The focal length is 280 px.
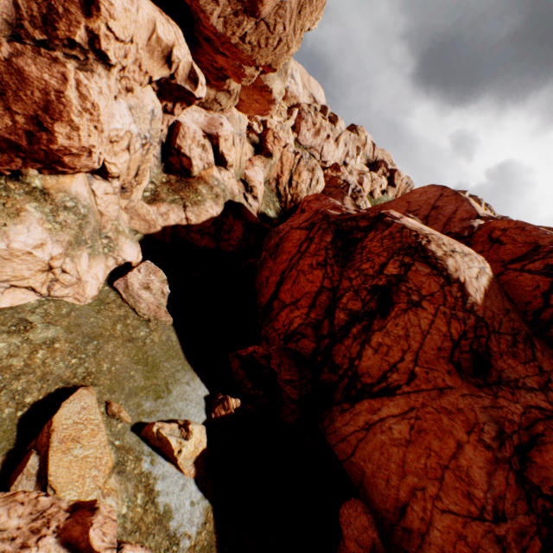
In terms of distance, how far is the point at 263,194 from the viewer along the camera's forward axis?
35.9m

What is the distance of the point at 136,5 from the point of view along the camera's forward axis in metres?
9.73

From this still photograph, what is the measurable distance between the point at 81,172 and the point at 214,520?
14.2m

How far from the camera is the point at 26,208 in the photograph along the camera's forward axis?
10.2 meters

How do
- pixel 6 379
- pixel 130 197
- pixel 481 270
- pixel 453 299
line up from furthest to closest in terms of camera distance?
pixel 130 197, pixel 481 270, pixel 453 299, pixel 6 379

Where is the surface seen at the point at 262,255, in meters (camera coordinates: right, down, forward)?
(-1.23, -1.82, 23.80)

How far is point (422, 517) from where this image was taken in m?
11.7

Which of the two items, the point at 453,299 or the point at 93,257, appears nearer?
the point at 93,257

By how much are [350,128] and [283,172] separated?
39588 millimetres

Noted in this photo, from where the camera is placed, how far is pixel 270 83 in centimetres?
2592

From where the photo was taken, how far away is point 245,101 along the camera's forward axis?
92.5 ft

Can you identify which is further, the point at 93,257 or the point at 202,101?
the point at 202,101

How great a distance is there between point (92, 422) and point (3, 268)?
6280 mm

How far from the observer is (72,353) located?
10508 millimetres

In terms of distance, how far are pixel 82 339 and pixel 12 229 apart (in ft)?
15.3

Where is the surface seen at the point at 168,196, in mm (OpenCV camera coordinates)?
(-8231, -6115, 21156)

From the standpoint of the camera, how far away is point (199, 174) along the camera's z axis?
76.1ft

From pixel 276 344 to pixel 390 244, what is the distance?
8867mm

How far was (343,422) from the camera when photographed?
1482cm

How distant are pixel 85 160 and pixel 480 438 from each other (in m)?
20.1

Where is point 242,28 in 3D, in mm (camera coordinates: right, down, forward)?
(-1877, -13612, 15203)

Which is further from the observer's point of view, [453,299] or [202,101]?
[202,101]

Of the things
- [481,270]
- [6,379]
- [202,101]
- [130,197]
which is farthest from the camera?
[202,101]
